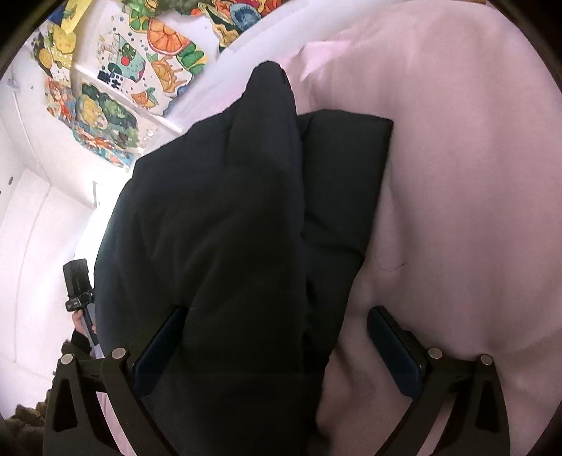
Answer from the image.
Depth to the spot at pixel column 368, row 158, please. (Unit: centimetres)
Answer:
About 9.2 centimeters.
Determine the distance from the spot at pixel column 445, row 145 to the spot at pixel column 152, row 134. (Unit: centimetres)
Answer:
About 74.2 centimeters.
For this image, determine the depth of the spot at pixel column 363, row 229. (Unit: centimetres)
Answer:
About 9.6 centimeters.
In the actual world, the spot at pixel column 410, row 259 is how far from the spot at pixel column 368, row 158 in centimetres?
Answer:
About 5.1 centimeters.
